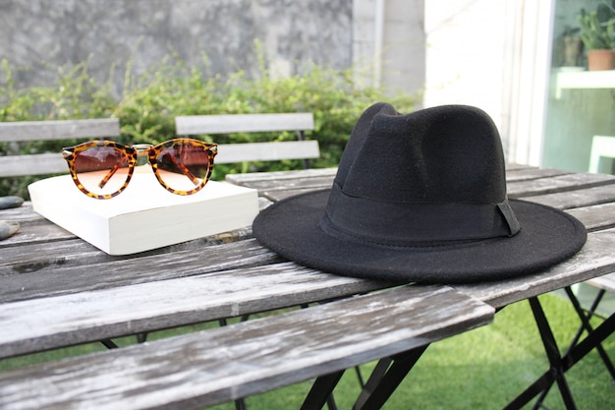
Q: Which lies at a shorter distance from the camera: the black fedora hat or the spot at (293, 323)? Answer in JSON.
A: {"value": "spot at (293, 323)"}
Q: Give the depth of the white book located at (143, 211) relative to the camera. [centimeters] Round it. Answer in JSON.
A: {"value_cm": 87}
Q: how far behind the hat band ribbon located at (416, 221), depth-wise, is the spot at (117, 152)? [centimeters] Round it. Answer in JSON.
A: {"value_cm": 13}
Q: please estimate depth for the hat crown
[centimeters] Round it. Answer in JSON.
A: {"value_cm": 84}
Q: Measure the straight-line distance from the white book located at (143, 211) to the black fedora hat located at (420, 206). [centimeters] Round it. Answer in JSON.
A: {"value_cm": 28}
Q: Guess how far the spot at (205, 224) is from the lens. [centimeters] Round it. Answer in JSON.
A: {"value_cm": 94}
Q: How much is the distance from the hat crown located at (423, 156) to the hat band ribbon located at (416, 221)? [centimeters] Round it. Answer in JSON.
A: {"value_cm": 7}
